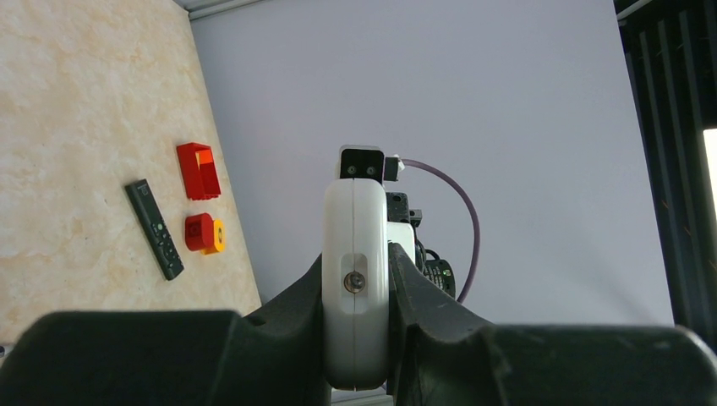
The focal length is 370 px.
(1) Camera-to-pixel (123, 104) range, in metres? Number only.
Solution: 0.535
(2) Work out how far pixel (89, 39) is from the camera's viewpoint. Report lengths in metres. Number only.
Solution: 0.497
(3) what is distance of pixel (127, 232) to the camera
Report lengths in metres. Number only.
Solution: 0.488
(4) How much extra distance from the camera does pixel (298, 92) have compared with pixel (182, 284), in metres? Number only.
Solution: 0.287
(5) Please estimate how far pixel (82, 279) lies from pixel (182, 284). Report lengths in metres. Number only.
Solution: 0.183
(6) Is the gap between the camera and pixel (22, 128) smaller than 0.7 m?
Solution: Yes
